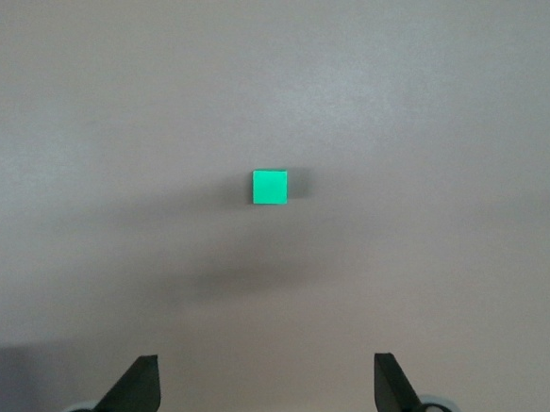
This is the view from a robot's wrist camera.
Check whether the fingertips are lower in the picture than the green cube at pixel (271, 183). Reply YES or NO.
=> YES.
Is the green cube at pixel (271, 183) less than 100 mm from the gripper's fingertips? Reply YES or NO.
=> NO.
